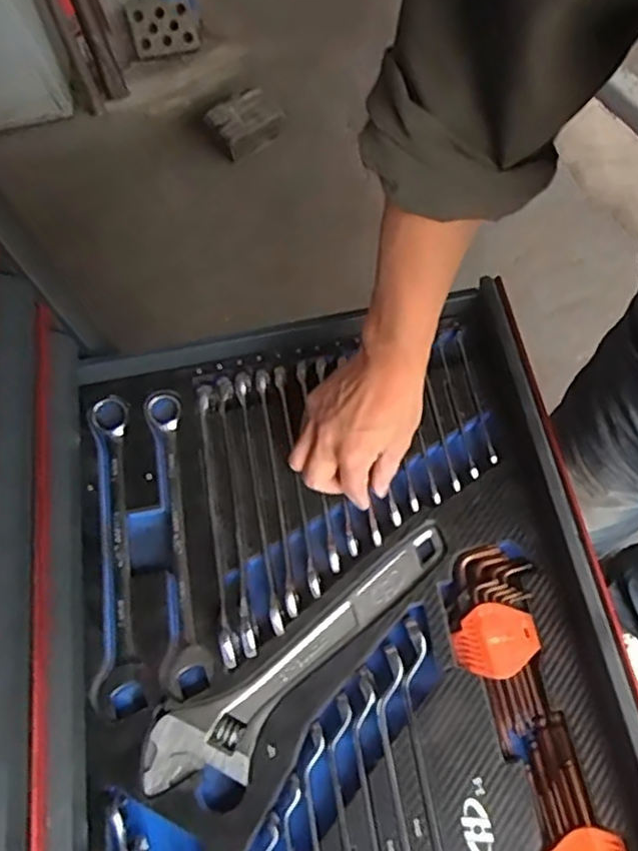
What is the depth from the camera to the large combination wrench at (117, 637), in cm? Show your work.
Edges: (115, 395), (119, 719)
Real size across the line of sight ≈ 28.0 cm
Apparent size = √((119 - 115)² + (719 - 395)²) = 324 px
Focal length ≈ 670 px
Distance from the camera = focal length · real size / apparent size = 670 · 28.0 / 324 = 57.9 cm
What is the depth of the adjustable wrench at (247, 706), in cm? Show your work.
Edges: (140, 774), (444, 551)
Real size across the line of sight ≈ 30.2 cm
Apparent size = √((444 - 140)² + (774 - 551)²) = 377 px
Distance from the camera = focal length · real size / apparent size = 670 · 30.2 / 377 = 53.7 cm
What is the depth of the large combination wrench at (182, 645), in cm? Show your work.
Edges: (173, 393), (188, 697)
Real size across the line of sight ≈ 26.5 cm
Apparent size = √((188 - 173)² + (697 - 393)²) = 304 px
Distance from the camera = focal length · real size / apparent size = 670 · 26.5 / 304 = 58.4 cm
